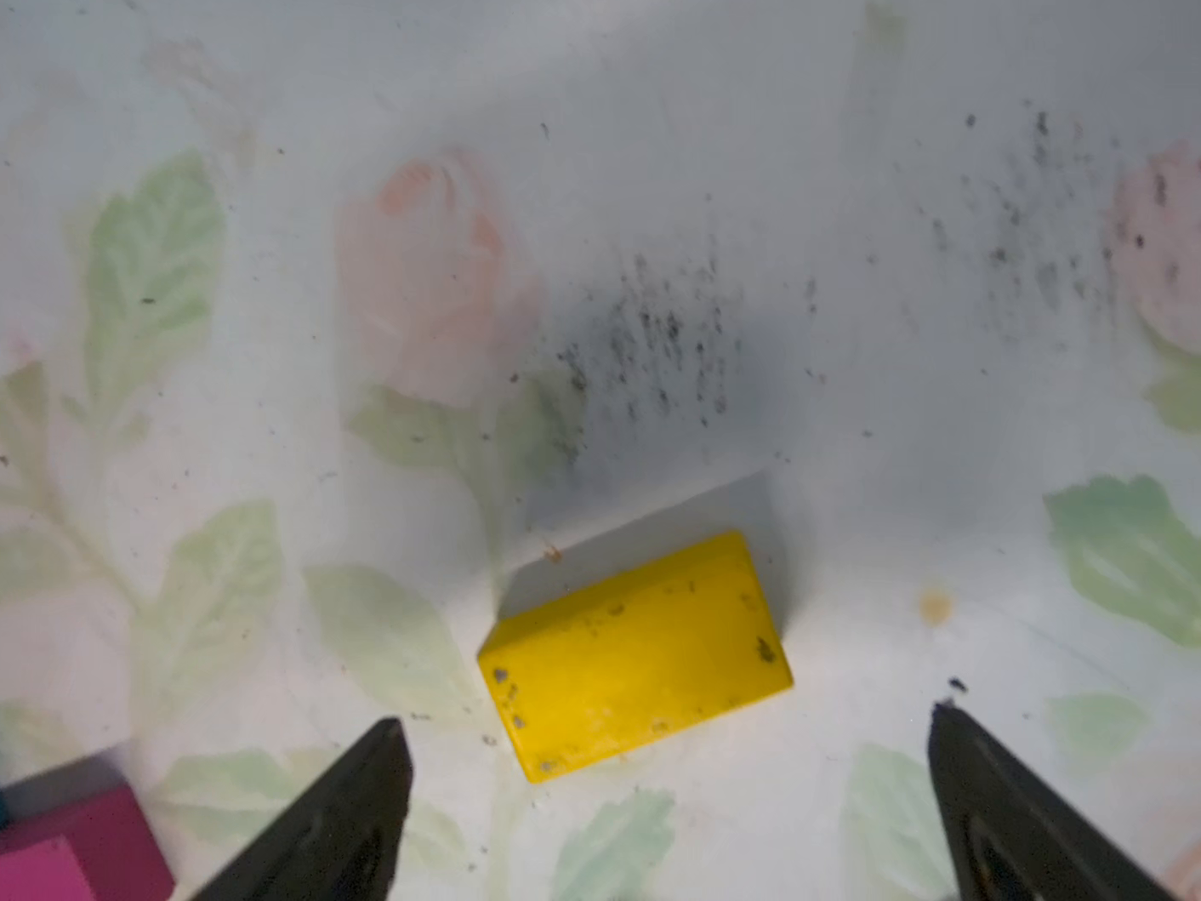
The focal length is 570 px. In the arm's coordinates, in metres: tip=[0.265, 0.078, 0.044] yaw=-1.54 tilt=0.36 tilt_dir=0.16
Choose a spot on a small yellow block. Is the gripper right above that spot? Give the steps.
Small yellow block: pixel (634, 658)
Spot straight below the gripper: (659, 662)
Error right in the picture ≈ -0.005 m
Error up in the picture ≈ 0.000 m
Picture right, in the arm's axes = (cos(yaw), sin(yaw)) = (cos(-1.54), sin(-1.54)) = (0.031, -1.000)
Picture up, in the arm's axes = (-sin(yaw), cos(yaw)) = (1.000, 0.031)
Move = error right × picture right + error up × picture up = -0.005 × (0.031, -1.000) + 0.000 × (1.000, 0.031) = (0.000, 0.005) m
Target = tip + move = (0.265, 0.078) + (0.000, 0.005) = (0.265, 0.083) m
Length of the move = √(0.000² + 0.005²) = 0.005 m
Lined up (within 0.02 m)? 0.005 < 0.02, so yes
